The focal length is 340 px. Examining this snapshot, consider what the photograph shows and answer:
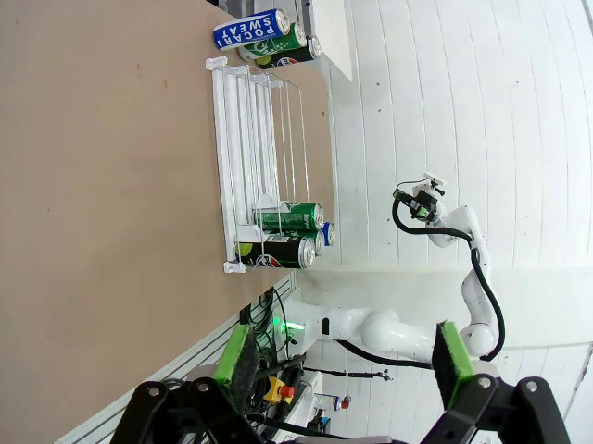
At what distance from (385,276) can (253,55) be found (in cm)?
177.7

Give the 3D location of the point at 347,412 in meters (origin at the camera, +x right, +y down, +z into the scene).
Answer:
(0.406, 1.447, 2.302)

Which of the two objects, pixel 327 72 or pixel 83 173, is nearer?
pixel 83 173

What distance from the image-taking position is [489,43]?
1577mm

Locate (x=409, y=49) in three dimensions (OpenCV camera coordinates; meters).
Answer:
(0.702, -1.089, 1.797)

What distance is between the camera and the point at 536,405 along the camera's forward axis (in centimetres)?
7.5

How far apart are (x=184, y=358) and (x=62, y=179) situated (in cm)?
52.1

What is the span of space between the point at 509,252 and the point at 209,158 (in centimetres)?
190.4

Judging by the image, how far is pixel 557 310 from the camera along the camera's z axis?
165.1 centimetres

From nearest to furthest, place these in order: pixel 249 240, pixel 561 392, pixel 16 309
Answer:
pixel 16 309
pixel 249 240
pixel 561 392

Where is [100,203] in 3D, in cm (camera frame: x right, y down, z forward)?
(-22.9, -2.5, 34.9)

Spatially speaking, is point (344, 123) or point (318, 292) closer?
point (344, 123)

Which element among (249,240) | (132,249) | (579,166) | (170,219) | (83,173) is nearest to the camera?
(83,173)

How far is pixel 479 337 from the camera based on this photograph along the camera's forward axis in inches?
33.81

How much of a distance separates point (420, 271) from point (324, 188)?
3.980 feet

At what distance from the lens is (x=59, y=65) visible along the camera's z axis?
27.3 centimetres

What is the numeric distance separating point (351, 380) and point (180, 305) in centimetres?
210.9

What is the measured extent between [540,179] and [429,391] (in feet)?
5.172

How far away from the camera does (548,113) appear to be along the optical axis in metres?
1.515

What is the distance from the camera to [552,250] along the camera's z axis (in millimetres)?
1633

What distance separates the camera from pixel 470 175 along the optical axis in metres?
1.792

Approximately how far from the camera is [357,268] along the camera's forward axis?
7.268 feet
